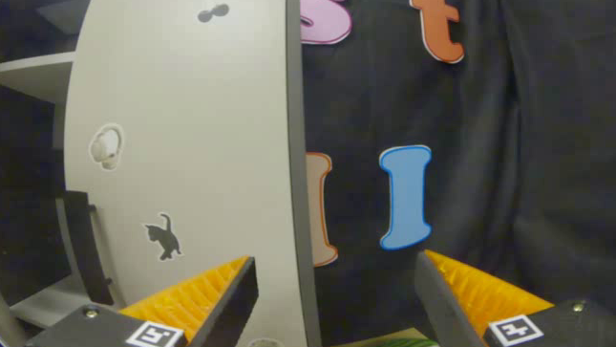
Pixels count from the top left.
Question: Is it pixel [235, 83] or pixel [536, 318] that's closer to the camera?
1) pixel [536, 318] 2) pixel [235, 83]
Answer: 1

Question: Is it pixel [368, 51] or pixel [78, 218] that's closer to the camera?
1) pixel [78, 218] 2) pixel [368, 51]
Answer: 1

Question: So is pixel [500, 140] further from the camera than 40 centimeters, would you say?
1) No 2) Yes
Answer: 2

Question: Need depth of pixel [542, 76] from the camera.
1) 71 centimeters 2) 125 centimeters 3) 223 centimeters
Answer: 1

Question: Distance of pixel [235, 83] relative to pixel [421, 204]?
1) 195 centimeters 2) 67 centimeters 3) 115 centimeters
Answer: 2

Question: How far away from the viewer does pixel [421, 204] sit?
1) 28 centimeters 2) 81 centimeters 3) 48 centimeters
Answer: 2

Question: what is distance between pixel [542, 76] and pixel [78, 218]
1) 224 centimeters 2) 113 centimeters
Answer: 2

